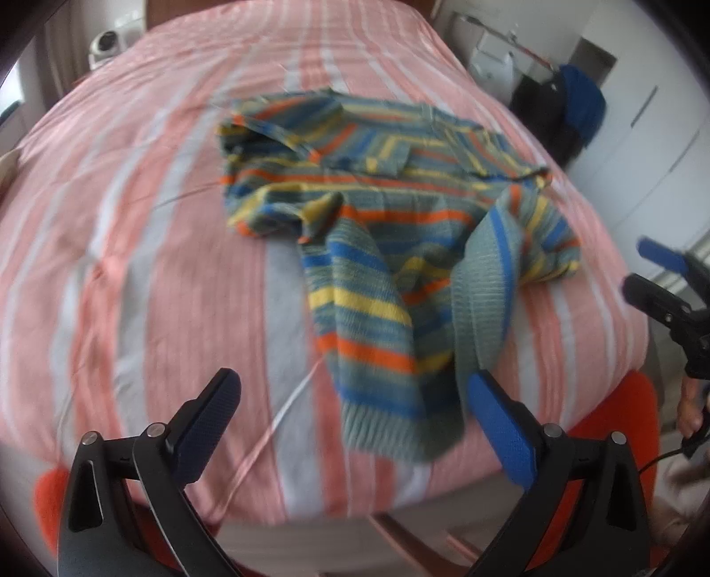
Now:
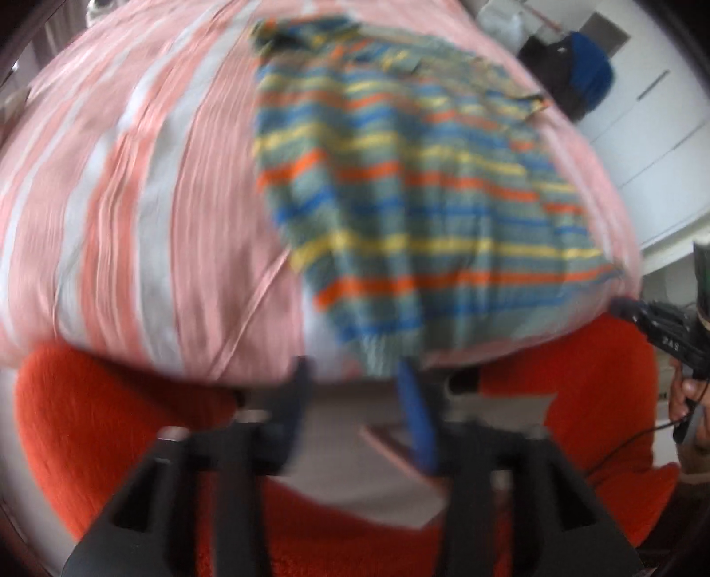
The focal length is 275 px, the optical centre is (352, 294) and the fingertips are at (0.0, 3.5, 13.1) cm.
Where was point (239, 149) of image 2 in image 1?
[203, 322]
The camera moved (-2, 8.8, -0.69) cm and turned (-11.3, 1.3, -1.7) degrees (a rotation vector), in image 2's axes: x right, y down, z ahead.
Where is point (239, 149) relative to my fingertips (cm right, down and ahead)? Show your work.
Same point in image 1: (203, 322)
Lens distortion: too large to triangulate
Estimated depth ≈ 16.5 cm
Right of the camera ≈ -8.1 cm
Down from the camera ≈ -10.4 cm
From the fingertips = (right, down, depth) − fingertips = (-8.1, -10.4, 16.5) − (0.0, 3.5, 13.1) = (-8.1, -13.9, 3.4) cm
Between the fingers? no
